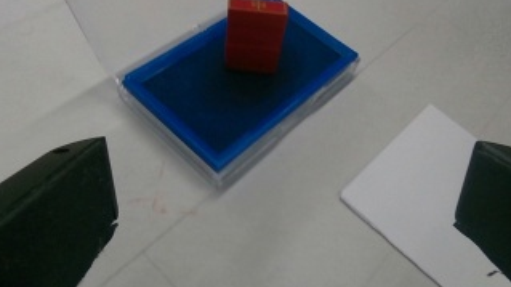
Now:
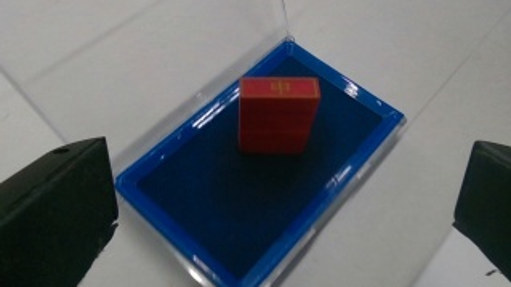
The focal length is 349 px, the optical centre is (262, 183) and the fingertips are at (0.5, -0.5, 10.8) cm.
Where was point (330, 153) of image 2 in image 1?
[297, 76]
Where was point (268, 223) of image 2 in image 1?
[244, 118]
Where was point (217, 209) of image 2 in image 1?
[204, 105]
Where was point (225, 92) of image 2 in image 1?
[216, 25]
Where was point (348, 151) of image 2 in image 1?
[311, 76]
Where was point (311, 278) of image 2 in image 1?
[276, 166]
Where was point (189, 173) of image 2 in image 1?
[185, 79]
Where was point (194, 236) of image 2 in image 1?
[185, 122]
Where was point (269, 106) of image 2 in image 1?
[250, 19]
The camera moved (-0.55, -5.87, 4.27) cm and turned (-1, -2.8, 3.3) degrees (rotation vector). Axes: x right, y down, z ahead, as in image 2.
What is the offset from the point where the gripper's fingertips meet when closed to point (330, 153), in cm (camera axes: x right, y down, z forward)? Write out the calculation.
In image 1: (297, 76)
Lens distortion: small
Without the rotation = (297, 76) rotated by (1, 2.8, -3.3) degrees = (308, 66)
Parallax in y = 66 − 153 = -87 px
Pixels from centre = 66 − 183 = -117 px
Depth = (focal length × move down − pixels from centre × move ahead) / parallax = (349 × (-5.87) − (-117) × 4.27) / (-87) = (-2048.63 − (-499.59)) / (-87) = -1549.04 / (-87) = 17.8 cm
Right of the camera = (x − centre x) × depth / focal length = (330 − 262) × 17.8 / 349 = 3.5 cm
Down from the camera = (y − centre y) × depth / focal length = (153 − 183) × 17.8 / 349 = -1.5 cm
From the fingertips = (right, down, depth) − fingertips = (3.5, -1.5, 17.8) − (0.5, -0.5, 10.8) = (3.0, -1.0, 7.0) cm
If I closed now, would that point be between the fingertips? no
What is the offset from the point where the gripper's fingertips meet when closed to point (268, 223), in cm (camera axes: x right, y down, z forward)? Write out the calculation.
In image 1: (244, 118)
Lens distortion: small
Without the rotation = (244, 118) rotated by (1, 2.8, -3.3) degrees = (257, 112)
Parallax in y = 112 − 223 = -111 px
Pixels from centre = 112 − 183 = -71 px
Depth = (focal length × move down − pixels from centre × move ahead) / parallax = (349 × (-5.87) − (-71) × 4.27) / (-111) = (-2048.63 − (-303.17)) / (-111) = -1745.46 / (-111) = 15.7 cm
Right of the camera = (x − centre x) × depth / focal length = (268 − 262) × 15.7 / 349 = 0.3 cm
Down from the camera = (y − centre y) × depth / focal length = (223 − 183) × 15.7 / 349 = 1.8 cm
From the fingertips = (right, down, depth) − fingertips = (0.3, 1.8, 15.7) − (0.5, -0.5, 10.8) = (-0.2, 2.3, 4.9) cm
If I closed now, would that point be between the fingertips? no
